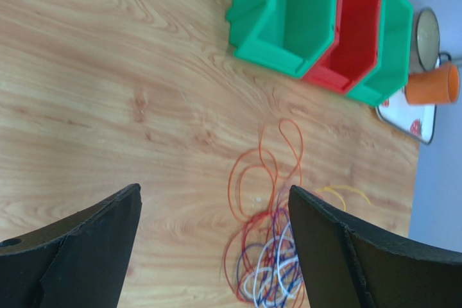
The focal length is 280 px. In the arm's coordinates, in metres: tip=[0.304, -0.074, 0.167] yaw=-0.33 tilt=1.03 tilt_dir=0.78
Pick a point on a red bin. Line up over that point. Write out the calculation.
Red bin: at (345, 63)
Where the gripper would land: (120, 172)
Offset right in the image: about 0.355 m
Offset up in the image: about 0.174 m
Image right, in the arm's axes = (cos(yaw), sin(yaw)) = (cos(-0.33), sin(-0.33)) = (0.946, -0.324)
Image up, in the arm's axes = (-sin(yaw), cos(yaw)) = (0.324, 0.946)
Move = offset right * image right + offset up * image up = 0.355 * (0.946, -0.324) + 0.174 * (0.324, 0.946) = (0.392, 0.050) m
New position = tip + move = (0.304, -0.074) + (0.392, 0.050) = (0.696, -0.024) m
Length of the move = sqrt(0.392^2 + 0.050^2) = 0.395 m
Already lined up (within 0.02 m)? 0.395 >= 0.02, so no
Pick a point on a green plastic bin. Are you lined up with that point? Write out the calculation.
Green plastic bin: at (282, 29)
Where the gripper would land: (120, 172)
Offset right in the image: about 0.231 m
Offset up in the image: about 0.207 m
Image right, in the arm's axes = (cos(yaw), sin(yaw)) = (cos(-0.33), sin(-0.33)) = (0.946, -0.324)
Image up, in the arm's axes = (-sin(yaw), cos(yaw)) = (0.324, 0.946)
Move = offset right * image right + offset up * image up = 0.231 * (0.946, -0.324) + 0.207 * (0.324, 0.946) = (0.286, 0.121) m
New position = tip + move = (0.304, -0.074) + (0.286, 0.121) = (0.590, 0.047) m
Length of the move = sqrt(0.286^2 + 0.121^2) = 0.311 m
Lined up (within 0.02 m)? 0.311 >= 0.02, so no
